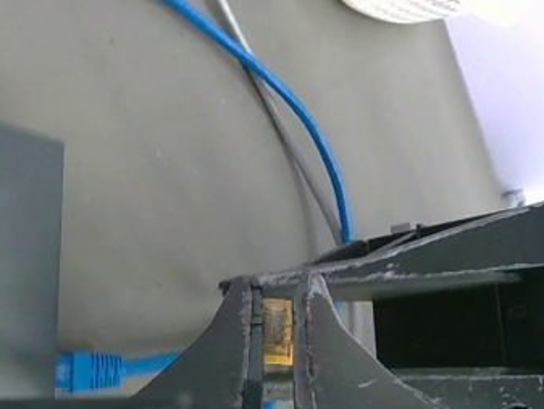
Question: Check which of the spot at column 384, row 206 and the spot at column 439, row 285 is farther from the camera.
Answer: the spot at column 384, row 206

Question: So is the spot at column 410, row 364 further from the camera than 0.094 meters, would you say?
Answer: yep

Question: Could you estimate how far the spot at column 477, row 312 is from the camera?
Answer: 0.21 meters

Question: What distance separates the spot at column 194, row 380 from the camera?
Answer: 0.08 meters

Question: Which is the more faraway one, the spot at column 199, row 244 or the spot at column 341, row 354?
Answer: the spot at column 199, row 244

